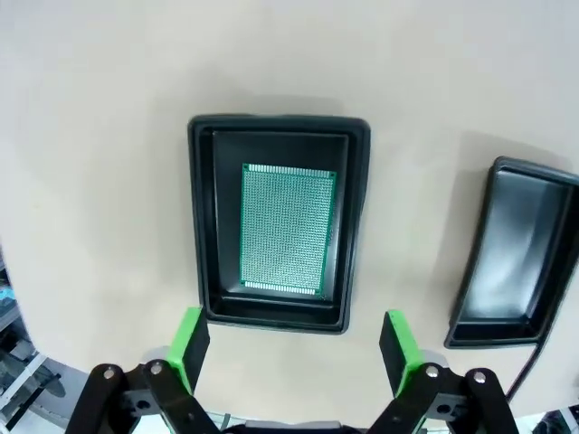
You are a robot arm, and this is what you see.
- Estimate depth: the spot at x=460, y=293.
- 11.1 in
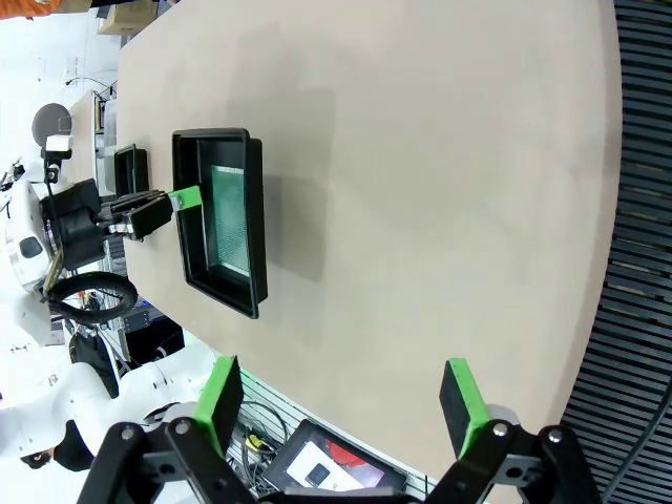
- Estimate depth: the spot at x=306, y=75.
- 13.8 in
